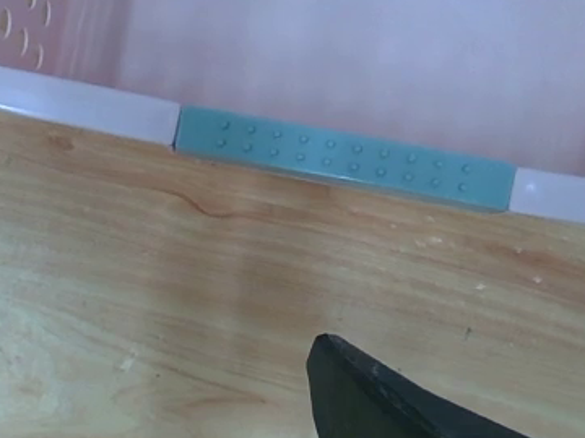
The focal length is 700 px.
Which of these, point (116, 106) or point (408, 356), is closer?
point (116, 106)

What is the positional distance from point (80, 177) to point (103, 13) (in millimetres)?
60

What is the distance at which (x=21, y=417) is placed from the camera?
237 millimetres

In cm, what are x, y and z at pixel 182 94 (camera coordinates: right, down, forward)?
(-4.0, -4.4, 25.0)

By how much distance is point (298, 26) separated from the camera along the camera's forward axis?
256 mm

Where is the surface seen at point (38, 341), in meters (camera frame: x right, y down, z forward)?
(-0.092, 0.044, 0.240)

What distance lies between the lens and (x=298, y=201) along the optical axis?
25.4cm

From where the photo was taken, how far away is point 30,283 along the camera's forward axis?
241 mm

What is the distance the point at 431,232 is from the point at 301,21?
0.285ft

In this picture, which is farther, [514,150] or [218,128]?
[514,150]

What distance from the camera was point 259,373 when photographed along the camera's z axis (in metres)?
0.248

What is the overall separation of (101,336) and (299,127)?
119mm

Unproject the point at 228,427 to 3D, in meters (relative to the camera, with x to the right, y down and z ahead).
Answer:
(-0.023, 0.074, 0.246)

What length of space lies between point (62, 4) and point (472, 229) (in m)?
0.162

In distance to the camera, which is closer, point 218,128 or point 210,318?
point 218,128

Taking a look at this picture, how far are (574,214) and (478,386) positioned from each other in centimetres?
10.0

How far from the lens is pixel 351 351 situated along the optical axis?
13.5 centimetres

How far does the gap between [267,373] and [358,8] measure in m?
0.132

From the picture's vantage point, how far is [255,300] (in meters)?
0.250

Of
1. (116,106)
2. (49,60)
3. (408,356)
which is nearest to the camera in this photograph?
(116,106)

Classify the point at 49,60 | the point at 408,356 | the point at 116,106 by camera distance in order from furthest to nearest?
the point at 408,356 → the point at 49,60 → the point at 116,106

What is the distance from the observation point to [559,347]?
0.260 m

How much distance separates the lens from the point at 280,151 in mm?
170
